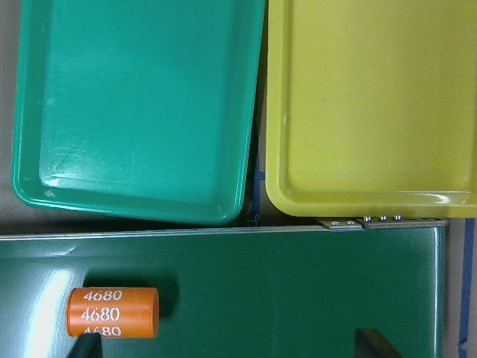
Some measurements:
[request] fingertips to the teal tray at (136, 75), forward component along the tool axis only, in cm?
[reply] 31.3cm
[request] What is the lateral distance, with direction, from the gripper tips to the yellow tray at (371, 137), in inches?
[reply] Right 7.1in
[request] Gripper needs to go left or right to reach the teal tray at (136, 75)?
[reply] Left
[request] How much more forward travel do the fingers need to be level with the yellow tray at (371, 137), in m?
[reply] 0.302m
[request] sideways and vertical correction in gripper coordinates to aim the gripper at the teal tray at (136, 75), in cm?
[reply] Left 7.7cm / up 15.2cm
